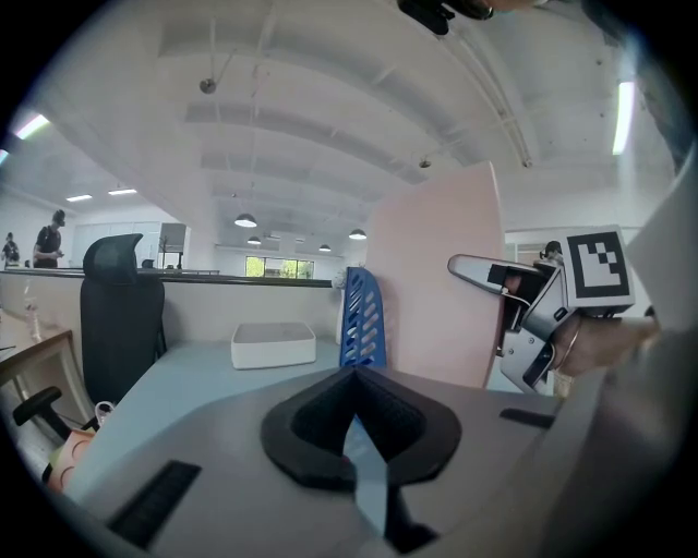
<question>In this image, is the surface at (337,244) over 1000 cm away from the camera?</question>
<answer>No.</answer>
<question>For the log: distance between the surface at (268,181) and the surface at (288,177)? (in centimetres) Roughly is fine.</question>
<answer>57 cm.</answer>
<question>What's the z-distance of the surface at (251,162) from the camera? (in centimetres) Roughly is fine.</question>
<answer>301 cm.</answer>
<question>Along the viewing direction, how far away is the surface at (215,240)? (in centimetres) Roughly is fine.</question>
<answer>498 cm.</answer>
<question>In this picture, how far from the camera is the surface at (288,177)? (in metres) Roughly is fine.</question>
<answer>3.63 m.</answer>
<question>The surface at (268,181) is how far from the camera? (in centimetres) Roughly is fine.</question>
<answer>367 cm.</answer>
